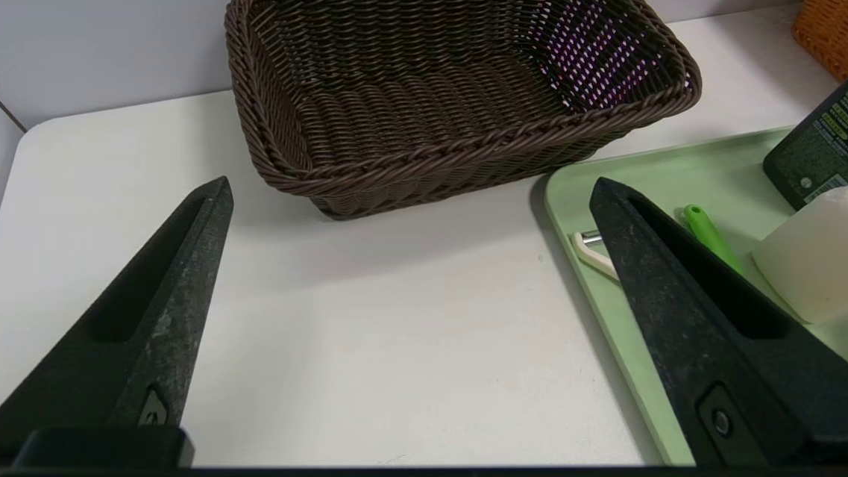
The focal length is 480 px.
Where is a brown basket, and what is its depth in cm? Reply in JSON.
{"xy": [444, 71], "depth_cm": 44.9}
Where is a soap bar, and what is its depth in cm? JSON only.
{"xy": [802, 255], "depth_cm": 30.3}
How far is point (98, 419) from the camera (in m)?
0.061
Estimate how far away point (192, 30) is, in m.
0.407
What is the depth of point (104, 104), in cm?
44.9
